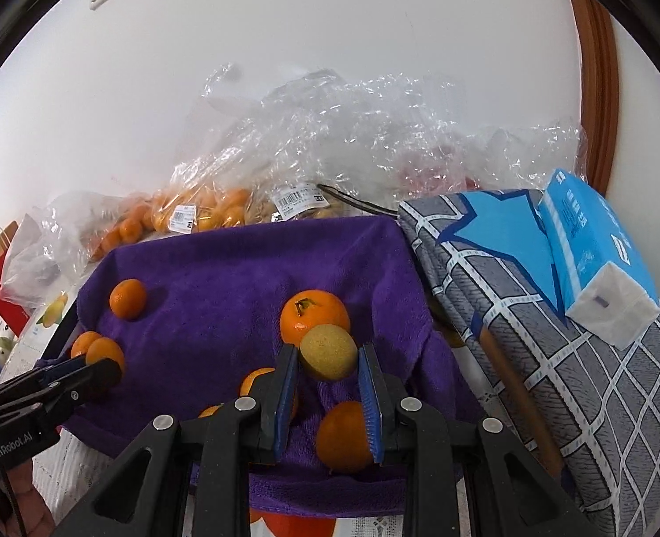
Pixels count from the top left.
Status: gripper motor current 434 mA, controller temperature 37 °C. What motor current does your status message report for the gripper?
The status message reports a gripper motor current of 434 mA.
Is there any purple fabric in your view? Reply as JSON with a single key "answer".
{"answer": "yes"}
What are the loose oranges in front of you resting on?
The loose oranges are resting on a purple towel.
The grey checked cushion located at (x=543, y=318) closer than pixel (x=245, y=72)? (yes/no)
Yes
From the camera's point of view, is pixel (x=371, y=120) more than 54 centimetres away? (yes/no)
No
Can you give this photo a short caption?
A gripper reaches for a round yellowish-brown fruit among oranges on a purple towel.
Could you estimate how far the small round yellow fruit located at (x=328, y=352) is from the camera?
10.8 centimetres
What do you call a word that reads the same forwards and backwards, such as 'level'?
A word that reads the same in both directions is called a palindrome.
